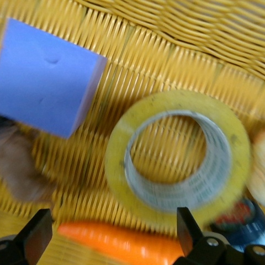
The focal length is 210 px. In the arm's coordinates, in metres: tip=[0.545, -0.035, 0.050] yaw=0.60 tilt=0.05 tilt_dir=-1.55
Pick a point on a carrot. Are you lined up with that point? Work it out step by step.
Carrot: at (116, 243)
Going straight down, the gripper lands at: (118, 187)
Offset right in the picture ≈ -0.003 m
Offset up in the picture ≈ -0.052 m
Picture right, in the arm's axes = (cos(yaw), sin(yaw)) = (cos(0.60), sin(0.60)) = (0.825, 0.565)
Picture up, in the arm's axes = (-sin(yaw), cos(yaw)) = (-0.565, 0.825)
Move = offset right × picture right + offset up × picture up = -0.003 × (0.825, 0.565) + (-0.052) × (-0.565, 0.825) = (0.027, -0.045) m
Goal = tip + move = (0.545, -0.035) + (0.027, -0.045) = (0.572, -0.080) m
Length of the move = √(0.027² + (-0.045)²) = 0.052 m
Lined up (within 0.02 m)? 0.052 ≥ 0.02, so no
